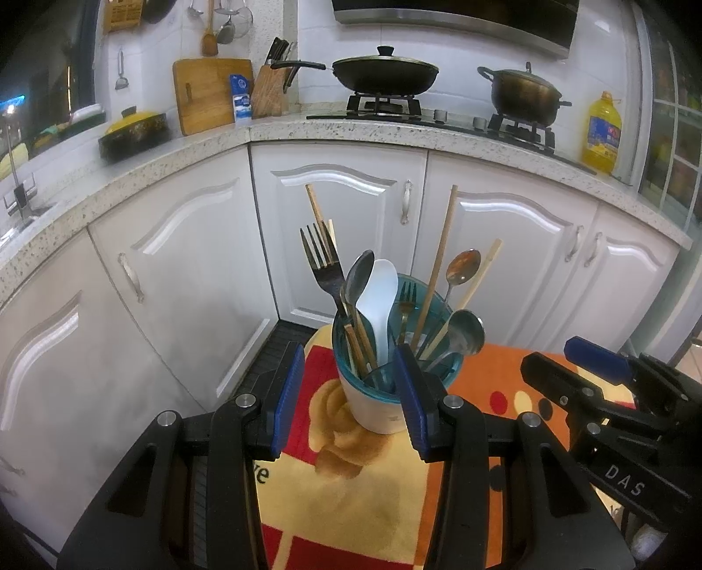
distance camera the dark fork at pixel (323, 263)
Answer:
8.2 inches from the camera.
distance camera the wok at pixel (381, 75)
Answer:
22.1 inches from the camera.
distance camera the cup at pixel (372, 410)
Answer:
8.8 inches from the camera.
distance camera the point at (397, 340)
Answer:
10.9 inches from the camera.
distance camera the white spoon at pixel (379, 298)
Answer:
10.4 inches from the camera.
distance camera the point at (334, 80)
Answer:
35.4 inches from the camera.
